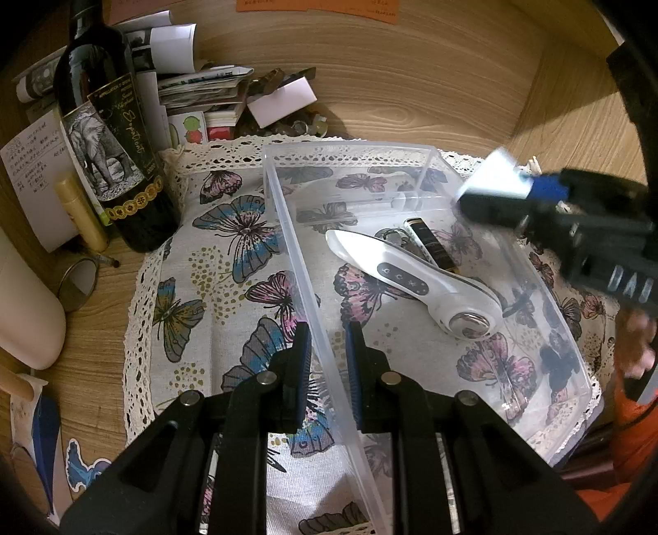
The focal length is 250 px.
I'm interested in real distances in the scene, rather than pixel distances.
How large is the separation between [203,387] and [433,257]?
206 mm

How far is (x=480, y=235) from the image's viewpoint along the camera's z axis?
0.837ft

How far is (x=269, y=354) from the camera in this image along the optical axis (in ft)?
0.508

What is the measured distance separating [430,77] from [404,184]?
0.223 meters

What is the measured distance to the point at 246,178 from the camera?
240 millimetres

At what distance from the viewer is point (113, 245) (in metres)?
0.199

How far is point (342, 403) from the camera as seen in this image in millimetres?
83

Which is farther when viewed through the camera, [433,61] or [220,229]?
[433,61]

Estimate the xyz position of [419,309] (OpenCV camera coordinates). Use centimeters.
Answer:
(7.1, 3.4, 18.7)

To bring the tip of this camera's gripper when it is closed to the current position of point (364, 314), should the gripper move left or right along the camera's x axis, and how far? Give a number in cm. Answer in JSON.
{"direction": "right", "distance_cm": 2.6}

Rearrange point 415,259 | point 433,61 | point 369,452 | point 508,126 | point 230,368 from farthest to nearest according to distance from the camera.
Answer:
1. point 508,126
2. point 433,61
3. point 415,259
4. point 230,368
5. point 369,452

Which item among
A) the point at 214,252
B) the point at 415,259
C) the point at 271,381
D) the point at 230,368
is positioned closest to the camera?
the point at 271,381

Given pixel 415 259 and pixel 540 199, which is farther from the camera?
pixel 415 259

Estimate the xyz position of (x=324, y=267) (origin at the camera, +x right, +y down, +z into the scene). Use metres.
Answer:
(-0.003, 0.001, 0.200)

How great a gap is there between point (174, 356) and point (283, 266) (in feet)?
0.355

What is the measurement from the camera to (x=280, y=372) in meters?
0.082

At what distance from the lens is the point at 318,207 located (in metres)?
0.234

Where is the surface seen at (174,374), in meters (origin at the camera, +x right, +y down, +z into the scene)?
(-0.102, 0.072, 0.134)

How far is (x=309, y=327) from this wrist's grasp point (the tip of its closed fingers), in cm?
3.3

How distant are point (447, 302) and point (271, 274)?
0.132 meters

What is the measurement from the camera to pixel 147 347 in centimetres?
14.1

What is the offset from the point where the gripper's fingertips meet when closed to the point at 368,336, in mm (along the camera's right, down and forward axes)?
(28, 14, 40)

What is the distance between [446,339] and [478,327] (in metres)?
0.029

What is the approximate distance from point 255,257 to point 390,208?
0.143 meters

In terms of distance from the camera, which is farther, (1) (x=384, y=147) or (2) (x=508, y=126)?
(2) (x=508, y=126)

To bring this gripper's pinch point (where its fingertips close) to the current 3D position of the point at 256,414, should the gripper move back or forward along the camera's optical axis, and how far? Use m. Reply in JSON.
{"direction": "back", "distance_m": 0.071}

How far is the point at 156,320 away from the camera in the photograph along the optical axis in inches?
6.14
